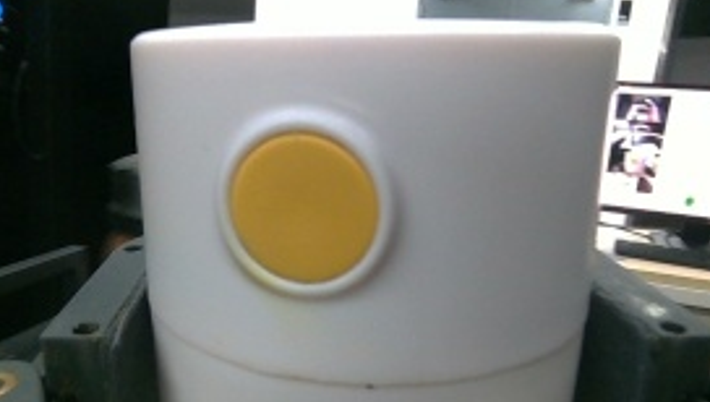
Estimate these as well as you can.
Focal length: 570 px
> Along the viewing direction, how far away is the yellow round button at x=304, y=207?
about 0.06 m
> I'd like to know the distance between the yellow round button at x=304, y=207 and pixel x=554, y=257.
about 0.03 m
> Could you estimate how far pixel x=554, y=257 is from the camera?
about 0.07 m
